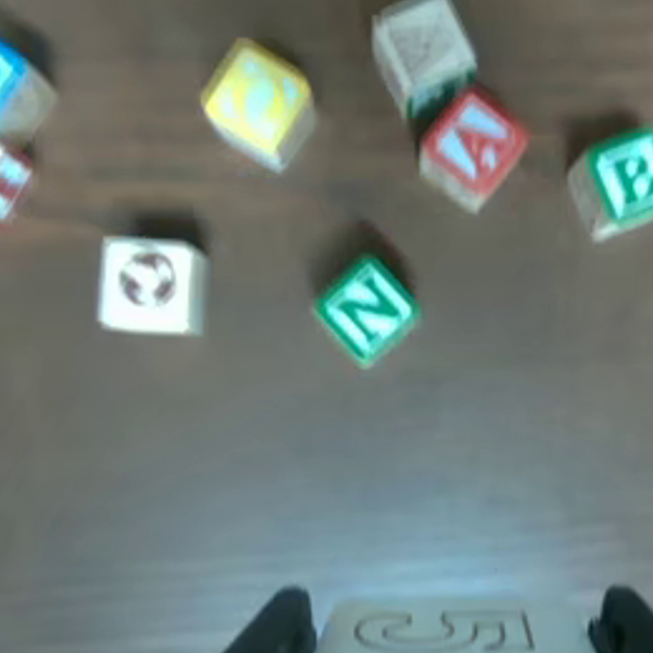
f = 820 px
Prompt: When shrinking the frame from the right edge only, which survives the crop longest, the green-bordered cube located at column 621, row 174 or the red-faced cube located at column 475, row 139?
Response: The red-faced cube

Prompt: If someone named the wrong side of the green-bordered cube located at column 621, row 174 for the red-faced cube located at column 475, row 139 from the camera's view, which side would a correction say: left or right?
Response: Left

